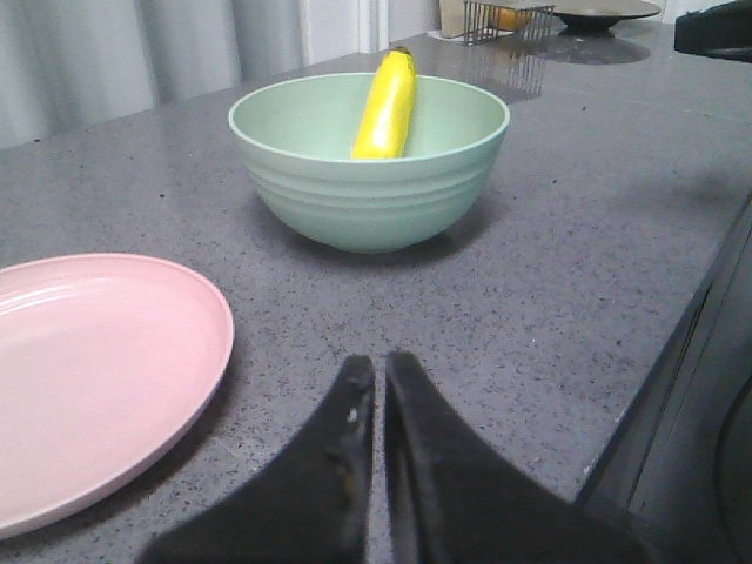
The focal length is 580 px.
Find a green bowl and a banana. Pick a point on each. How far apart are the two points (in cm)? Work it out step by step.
Green bowl: at (294, 128), depth ≈ 47.3 cm
Banana: at (384, 123), depth ≈ 44.3 cm
Gap in the image plane ≈ 7.3 cm
Depth gap = 47.3 - 44.3 = 3.0 cm
Total distance = sqrt(gap in the image plane^2 + depth gap^2) = sqrt(7.3^2 + 3.0^2) = 7.9 cm
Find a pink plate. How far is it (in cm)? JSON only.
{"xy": [115, 341], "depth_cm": 32.8}
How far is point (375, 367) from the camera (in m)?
0.105
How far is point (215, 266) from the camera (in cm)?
40.1
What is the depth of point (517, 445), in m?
0.277
